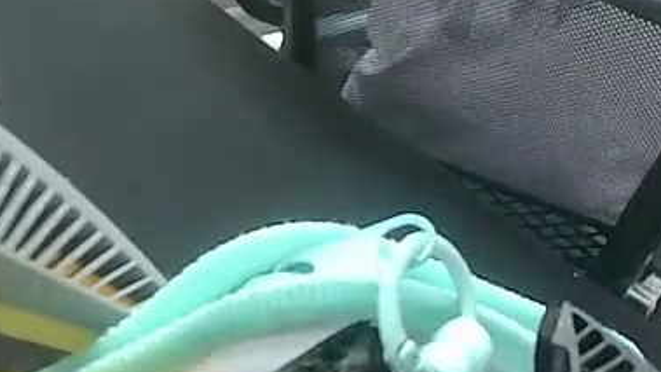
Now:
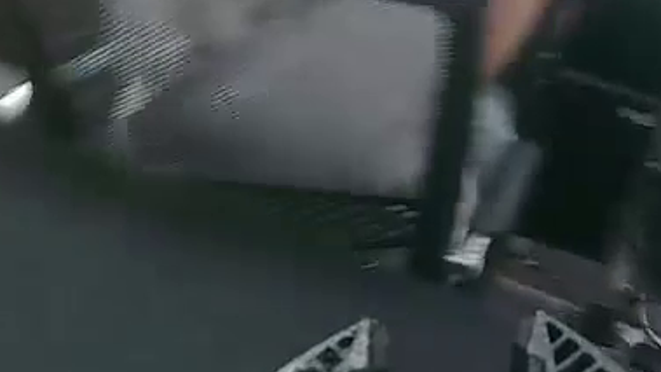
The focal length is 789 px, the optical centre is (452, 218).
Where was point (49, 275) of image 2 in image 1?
[285, 197]
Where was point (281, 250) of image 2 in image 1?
[486, 233]
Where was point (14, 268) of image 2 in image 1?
[258, 183]
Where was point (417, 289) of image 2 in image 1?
[607, 305]
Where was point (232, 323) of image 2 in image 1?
hidden
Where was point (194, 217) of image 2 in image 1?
[413, 181]
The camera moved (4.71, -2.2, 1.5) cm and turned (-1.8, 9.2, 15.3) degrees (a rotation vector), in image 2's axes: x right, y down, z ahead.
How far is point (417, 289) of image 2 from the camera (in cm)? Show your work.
Match in image 1: (607, 305)
Lens distortion: small
Without the rotation = (607, 305) rotated by (1.8, -9.2, -15.3) degrees = (493, 252)
Disparity in x = 493 − 417 = 76 px
Pixels from centre = 493 − 452 = 41 px
Depth = (focal length × move right − pixels from centre × move ahead) / disparity = (789 × 4.71 − 41 × 1.5) / 76 = (3716.19 − 61.5) / 76 = 3654.69 / 76 = 48.1 cm
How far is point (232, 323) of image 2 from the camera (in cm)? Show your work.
Match in image 1: hidden, so can't triangulate
Depth by eye ≈ 44.3 cm
